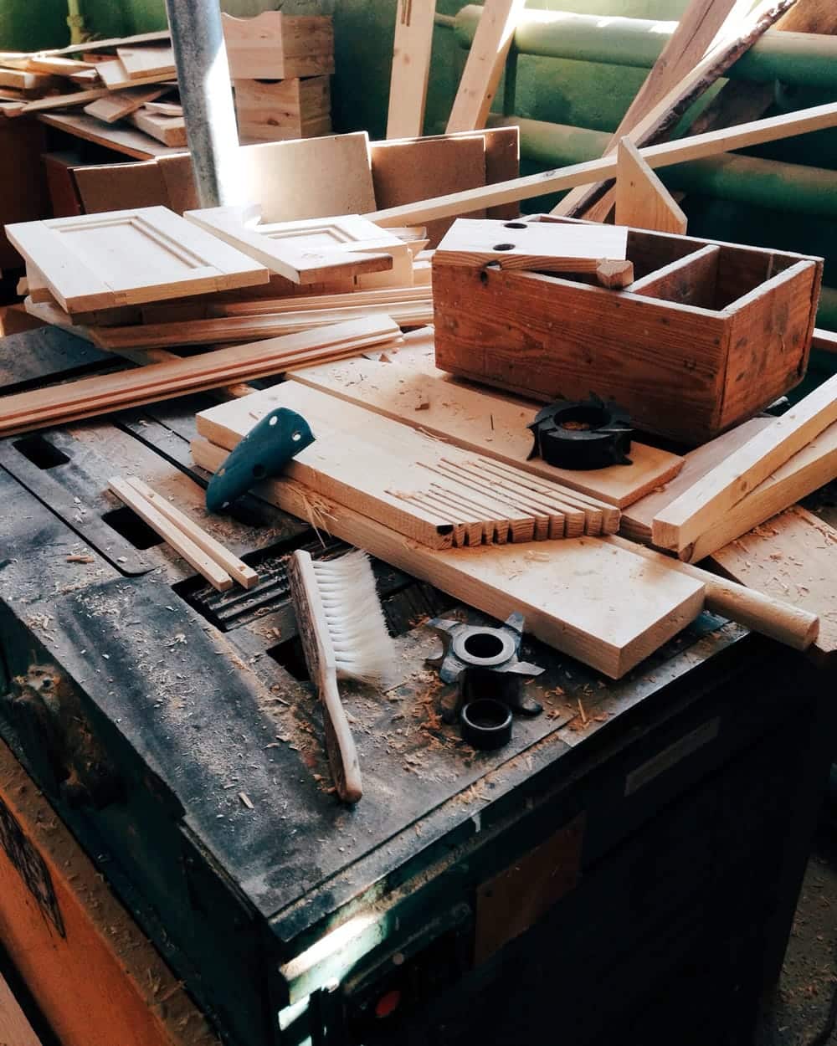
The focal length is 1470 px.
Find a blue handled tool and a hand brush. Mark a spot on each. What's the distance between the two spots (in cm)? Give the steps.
Blue handled tool: pixel (259, 456), depth: about 175.4 cm
Hand brush: pixel (340, 644), depth: about 151.0 cm
Gap across the image: about 23.2 cm
Depth gap = 175.4 - 151.0 = 24.4 cm
Distance = sqrt(gap across the image^2 + depth gap^2) = sqrt(23.2^2 + 24.4^2) = 33.7 cm
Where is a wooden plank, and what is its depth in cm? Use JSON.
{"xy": [523, 581], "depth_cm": 156.9}
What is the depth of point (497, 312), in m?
1.93
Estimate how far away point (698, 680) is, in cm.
154.4
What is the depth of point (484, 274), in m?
1.92
